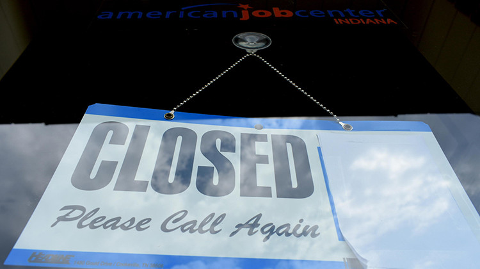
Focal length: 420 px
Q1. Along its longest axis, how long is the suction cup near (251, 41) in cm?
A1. 4.0cm

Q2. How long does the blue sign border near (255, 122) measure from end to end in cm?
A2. 28.0cm

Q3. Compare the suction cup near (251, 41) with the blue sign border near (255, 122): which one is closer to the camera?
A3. the blue sign border

